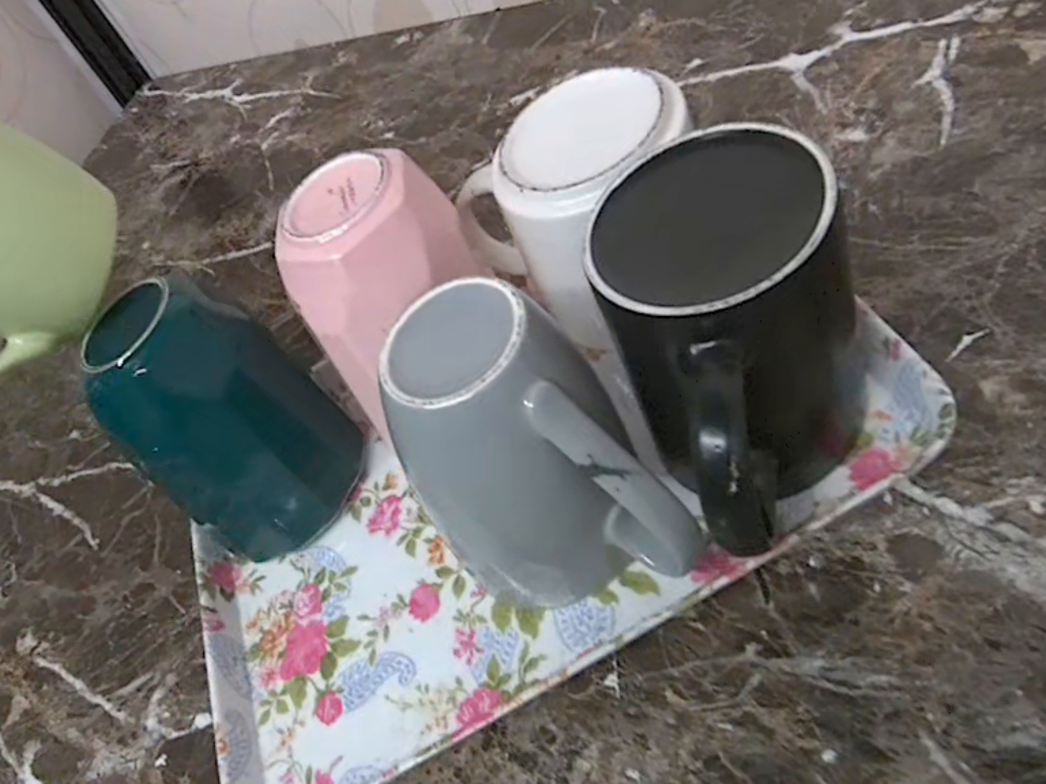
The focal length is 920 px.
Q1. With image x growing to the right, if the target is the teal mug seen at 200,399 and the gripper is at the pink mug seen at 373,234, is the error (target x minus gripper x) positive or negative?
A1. Negative.

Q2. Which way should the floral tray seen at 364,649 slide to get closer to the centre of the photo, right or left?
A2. Right.

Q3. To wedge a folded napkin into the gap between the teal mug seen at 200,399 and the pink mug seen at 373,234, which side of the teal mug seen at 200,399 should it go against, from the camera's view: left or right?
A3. Right.

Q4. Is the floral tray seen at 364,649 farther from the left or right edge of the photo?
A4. Right.

